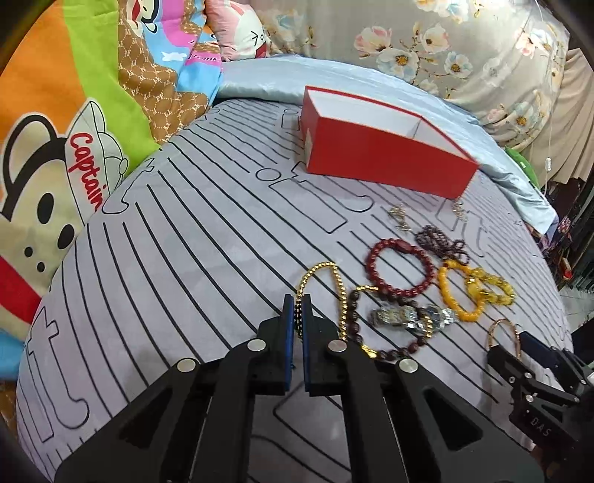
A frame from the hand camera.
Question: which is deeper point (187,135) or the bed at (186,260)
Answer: That's point (187,135).

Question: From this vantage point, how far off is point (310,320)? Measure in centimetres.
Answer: Around 9.1 cm.

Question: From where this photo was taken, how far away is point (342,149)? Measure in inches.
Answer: Estimated at 8.8 in.

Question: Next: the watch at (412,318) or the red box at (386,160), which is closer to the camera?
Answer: That would be the watch.

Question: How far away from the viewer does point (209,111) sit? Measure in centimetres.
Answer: Looks like 34.5 cm.

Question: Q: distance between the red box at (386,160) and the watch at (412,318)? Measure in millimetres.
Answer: I get 174 mm.

